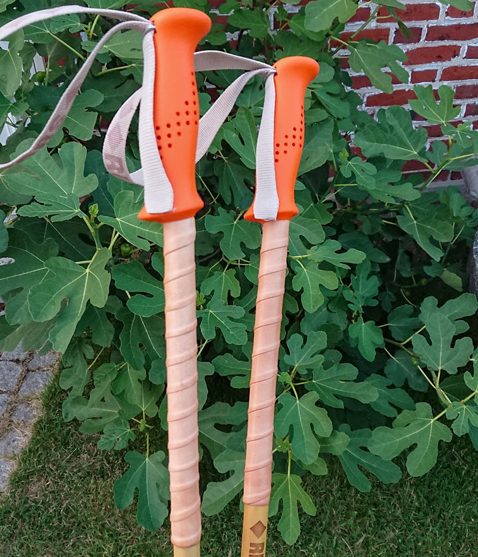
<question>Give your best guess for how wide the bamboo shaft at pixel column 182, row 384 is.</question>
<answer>I'd put it at 23 millimetres.</answer>
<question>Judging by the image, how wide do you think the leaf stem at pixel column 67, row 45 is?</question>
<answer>I'd put it at 5 millimetres.</answer>
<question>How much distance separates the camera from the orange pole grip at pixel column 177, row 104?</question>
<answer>It's roughly 615 millimetres from the lens.</answer>
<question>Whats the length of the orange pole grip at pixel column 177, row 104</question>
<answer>I'd put the orange pole grip at pixel column 177, row 104 at 161 millimetres.</answer>
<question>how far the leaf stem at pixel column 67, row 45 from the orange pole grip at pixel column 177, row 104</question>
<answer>Straight line: 360 millimetres.</answer>
